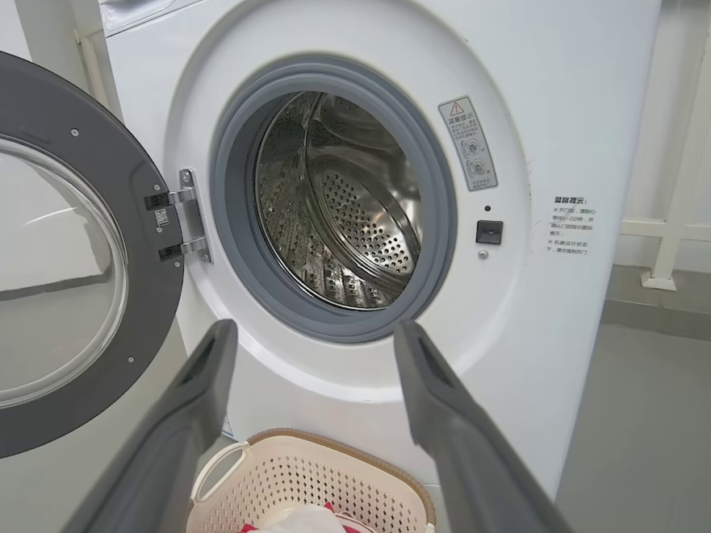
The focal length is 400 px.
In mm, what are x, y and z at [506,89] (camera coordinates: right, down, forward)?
(115, -137, 334)

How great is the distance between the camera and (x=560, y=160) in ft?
1.097

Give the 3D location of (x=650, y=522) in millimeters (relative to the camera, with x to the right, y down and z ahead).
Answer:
(439, 381, 600)

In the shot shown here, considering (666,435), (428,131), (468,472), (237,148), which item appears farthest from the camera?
(666,435)

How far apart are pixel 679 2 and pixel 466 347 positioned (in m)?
1.094

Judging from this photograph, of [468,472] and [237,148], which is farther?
[237,148]

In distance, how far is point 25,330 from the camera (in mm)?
420

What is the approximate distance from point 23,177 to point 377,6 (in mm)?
407

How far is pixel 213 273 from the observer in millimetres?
603

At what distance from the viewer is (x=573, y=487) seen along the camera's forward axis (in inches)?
25.88

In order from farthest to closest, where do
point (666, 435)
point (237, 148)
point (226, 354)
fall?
point (666, 435)
point (237, 148)
point (226, 354)

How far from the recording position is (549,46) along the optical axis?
0.314 m

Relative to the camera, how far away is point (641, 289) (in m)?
1.154

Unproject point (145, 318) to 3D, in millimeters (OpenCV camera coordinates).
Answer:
(-297, 72, 523)

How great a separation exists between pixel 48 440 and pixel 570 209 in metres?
0.638

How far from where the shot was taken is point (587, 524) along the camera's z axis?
23.41 inches

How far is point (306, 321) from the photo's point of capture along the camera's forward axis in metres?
0.551

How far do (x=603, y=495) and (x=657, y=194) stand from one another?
85.0cm

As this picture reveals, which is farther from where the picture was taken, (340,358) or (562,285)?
(340,358)

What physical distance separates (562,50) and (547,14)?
0.087 ft

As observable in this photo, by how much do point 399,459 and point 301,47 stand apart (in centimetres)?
51.0

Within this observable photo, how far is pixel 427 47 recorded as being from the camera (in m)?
0.363

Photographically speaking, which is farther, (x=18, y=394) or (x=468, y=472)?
(x=18, y=394)
